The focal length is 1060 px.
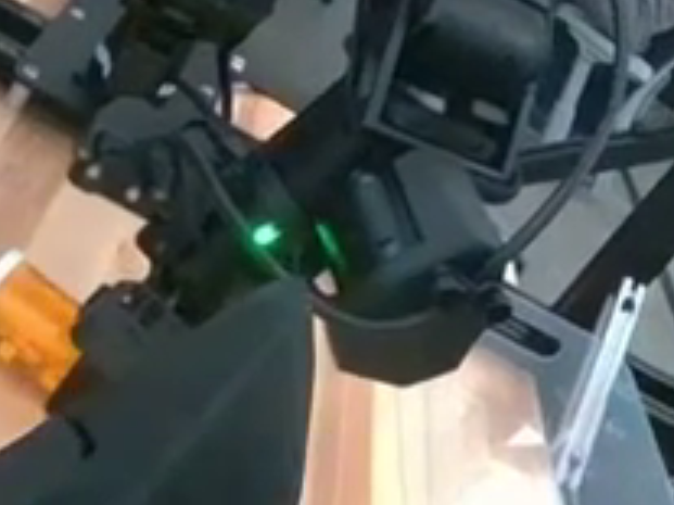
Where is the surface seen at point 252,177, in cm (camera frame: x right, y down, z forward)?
(-3.5, -3.3, 45.6)

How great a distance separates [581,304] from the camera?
2.479 ft

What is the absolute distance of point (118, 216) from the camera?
66.3 centimetres

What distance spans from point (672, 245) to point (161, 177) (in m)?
0.417

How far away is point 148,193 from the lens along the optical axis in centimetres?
46.5

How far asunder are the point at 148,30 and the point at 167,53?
0.019m

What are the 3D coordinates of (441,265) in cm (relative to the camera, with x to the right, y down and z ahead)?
(3.9, 0.4, 38.7)

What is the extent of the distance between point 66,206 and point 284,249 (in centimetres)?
23.6

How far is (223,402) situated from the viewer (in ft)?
0.260

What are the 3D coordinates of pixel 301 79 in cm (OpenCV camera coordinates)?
(-9.6, -49.5, 301.1)

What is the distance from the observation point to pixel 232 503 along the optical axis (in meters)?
0.083

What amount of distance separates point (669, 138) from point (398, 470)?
0.285 metres

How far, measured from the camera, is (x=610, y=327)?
2.364ft

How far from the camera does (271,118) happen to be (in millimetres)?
877

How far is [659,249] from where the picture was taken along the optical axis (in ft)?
2.425

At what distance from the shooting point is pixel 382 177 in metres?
0.418
